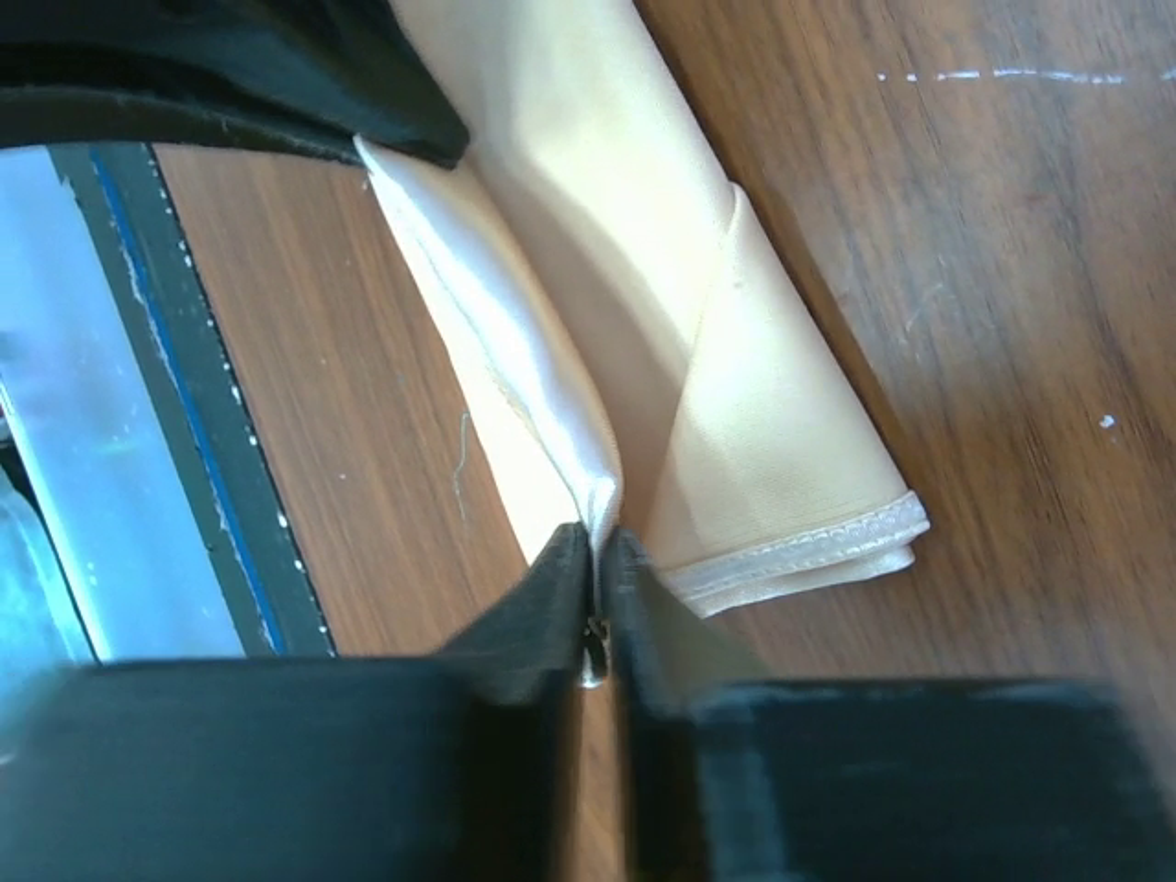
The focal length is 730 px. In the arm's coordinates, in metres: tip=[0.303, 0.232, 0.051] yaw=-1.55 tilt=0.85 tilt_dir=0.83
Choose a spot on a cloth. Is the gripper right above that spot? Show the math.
Cloth: at (651, 377)
Where the gripper would land: (657, 507)
Error right in the picture ≈ -0.008 m
Error up in the picture ≈ 0.028 m
Picture right, in the arm's axes = (cos(yaw), sin(yaw)) = (cos(-1.55), sin(-1.55)) = (0.021, -1.000)
Picture up, in the arm's axes = (-sin(yaw), cos(yaw)) = (1.000, 0.021)
Move = error right * picture right + error up * picture up = -0.008 * (0.021, -1.000) + 0.028 * (1.000, 0.021) = (0.028, 0.009) m
Goal = tip + move = (0.303, 0.232) + (0.028, 0.009) = (0.331, 0.241) m
Length of the move = sqrt(0.028^2 + 0.009^2) = 0.029 m
Lined up (within 0.02 m)? 0.029 >= 0.02, so no
